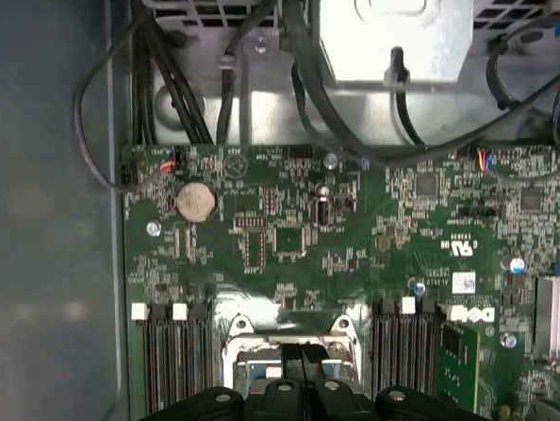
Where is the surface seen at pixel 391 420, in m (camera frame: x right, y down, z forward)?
(0.031, 0.059, 0.103)

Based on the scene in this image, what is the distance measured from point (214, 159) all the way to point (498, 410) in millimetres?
211

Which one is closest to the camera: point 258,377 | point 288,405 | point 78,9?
point 288,405

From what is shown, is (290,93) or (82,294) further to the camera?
(290,93)

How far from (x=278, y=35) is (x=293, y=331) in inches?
6.39

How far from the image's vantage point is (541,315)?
7.88 inches

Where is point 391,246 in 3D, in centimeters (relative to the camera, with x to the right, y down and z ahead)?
(6.0, 2.0, 20.2)

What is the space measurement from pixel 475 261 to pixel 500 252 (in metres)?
0.014

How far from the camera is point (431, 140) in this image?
21.2 cm

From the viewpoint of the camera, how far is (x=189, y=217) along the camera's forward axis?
0.193 meters

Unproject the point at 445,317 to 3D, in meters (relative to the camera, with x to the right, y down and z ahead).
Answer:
(0.086, 0.055, 0.192)

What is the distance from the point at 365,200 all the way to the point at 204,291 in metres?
0.099

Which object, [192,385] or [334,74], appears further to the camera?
[192,385]

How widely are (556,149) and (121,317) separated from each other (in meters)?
0.251

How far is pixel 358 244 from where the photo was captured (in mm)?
202

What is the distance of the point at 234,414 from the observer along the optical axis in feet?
0.337

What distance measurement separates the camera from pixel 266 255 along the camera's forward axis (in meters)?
0.201

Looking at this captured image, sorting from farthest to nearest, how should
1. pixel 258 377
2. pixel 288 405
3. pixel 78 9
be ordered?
pixel 258 377 > pixel 78 9 > pixel 288 405

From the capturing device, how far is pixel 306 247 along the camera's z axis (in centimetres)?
20.1

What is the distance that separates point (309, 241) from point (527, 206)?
0.120m

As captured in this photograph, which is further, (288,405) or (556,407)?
(556,407)

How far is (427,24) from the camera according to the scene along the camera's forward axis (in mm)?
116

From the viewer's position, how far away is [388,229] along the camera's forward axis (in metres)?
0.201
